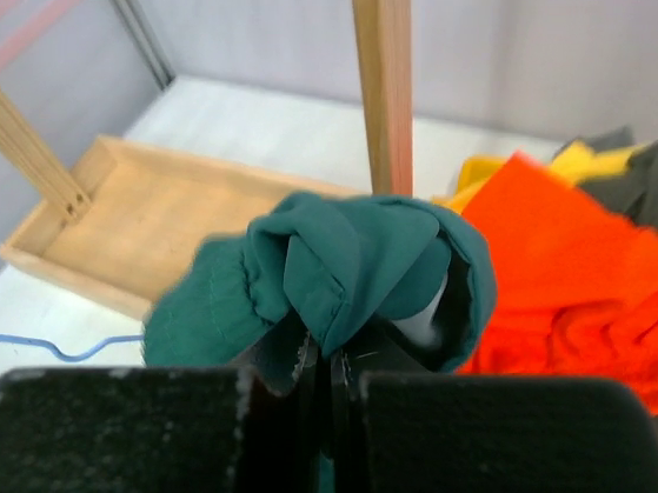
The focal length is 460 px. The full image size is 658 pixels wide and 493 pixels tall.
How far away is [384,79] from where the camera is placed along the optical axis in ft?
0.812

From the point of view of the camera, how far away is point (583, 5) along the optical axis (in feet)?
1.528

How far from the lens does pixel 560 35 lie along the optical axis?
0.502 metres

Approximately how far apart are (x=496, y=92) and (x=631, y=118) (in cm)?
16.7

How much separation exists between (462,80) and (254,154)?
12.05 inches

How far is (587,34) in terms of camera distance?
0.488m

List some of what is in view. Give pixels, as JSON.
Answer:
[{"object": "teal shorts", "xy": [357, 262]}]

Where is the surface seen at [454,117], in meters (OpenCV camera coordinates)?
(0.187, -0.195, 0.658)

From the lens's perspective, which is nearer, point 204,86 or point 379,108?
point 379,108

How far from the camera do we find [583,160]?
0.431 meters

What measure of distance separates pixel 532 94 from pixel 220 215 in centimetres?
44.0

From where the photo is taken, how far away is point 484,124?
0.645 meters

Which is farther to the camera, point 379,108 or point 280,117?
point 280,117

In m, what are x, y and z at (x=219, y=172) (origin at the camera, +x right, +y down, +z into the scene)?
(-0.149, -0.105, 0.608)

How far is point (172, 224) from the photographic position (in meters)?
0.605

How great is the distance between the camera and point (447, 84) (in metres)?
0.617

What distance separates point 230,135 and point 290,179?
17.8cm
